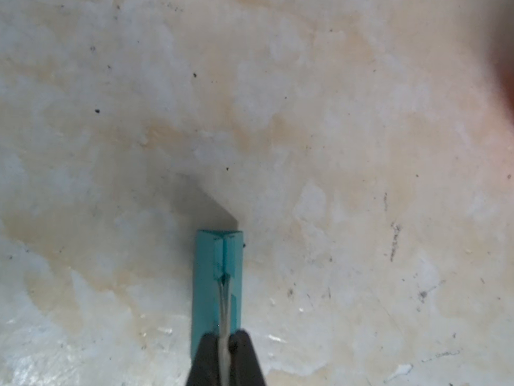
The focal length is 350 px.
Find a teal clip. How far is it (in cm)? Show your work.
Position in the image: (216, 279)
Endpoints: (192, 293), (242, 295)
Size in the image = sqrt((242 - 192)**2 + (295 - 293)**2) = 50 px
Actual size ~ 2.1 cm
Distance = focal length * actual size / size in the image = 350 * 2.1 / 50 = 14.7 cm
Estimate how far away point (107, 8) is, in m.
0.155
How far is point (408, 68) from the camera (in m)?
0.177
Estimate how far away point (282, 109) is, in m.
0.164
